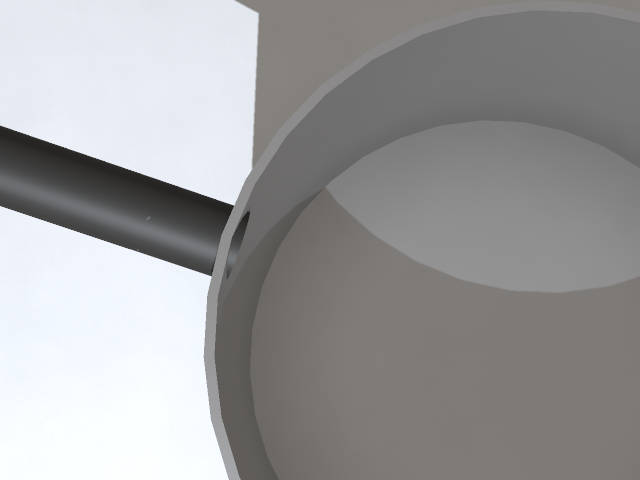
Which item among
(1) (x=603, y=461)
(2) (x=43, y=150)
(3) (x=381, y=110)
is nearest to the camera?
(2) (x=43, y=150)

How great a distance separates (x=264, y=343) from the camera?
42.2cm

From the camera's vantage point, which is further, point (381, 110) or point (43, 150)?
point (381, 110)

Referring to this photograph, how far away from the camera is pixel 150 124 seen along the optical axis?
1.442 feet

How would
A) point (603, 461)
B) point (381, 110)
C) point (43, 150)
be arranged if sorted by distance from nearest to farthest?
point (43, 150) → point (381, 110) → point (603, 461)

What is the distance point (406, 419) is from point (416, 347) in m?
0.027

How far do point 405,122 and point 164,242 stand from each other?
13.3 centimetres

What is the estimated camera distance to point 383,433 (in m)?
0.417

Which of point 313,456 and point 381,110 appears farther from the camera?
point 313,456

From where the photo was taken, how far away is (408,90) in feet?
1.231

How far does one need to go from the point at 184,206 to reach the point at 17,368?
0.145 m

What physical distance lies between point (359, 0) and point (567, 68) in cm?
10.8

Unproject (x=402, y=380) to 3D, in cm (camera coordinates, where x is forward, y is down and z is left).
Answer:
(42.0, 5.3, -3.1)

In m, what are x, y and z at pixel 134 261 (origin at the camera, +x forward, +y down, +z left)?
(0.431, 0.008, 0.072)

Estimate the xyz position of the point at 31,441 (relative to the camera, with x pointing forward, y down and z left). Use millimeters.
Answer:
(420, 76, 109)

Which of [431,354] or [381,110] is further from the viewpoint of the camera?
[431,354]

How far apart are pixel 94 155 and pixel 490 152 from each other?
155 millimetres

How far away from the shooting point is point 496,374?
42.0cm

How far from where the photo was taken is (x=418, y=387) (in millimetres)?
419

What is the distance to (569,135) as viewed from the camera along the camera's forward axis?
43.5cm

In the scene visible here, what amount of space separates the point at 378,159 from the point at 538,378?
10.4 cm

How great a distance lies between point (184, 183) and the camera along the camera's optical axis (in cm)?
43.6

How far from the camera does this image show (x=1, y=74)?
1.453 feet
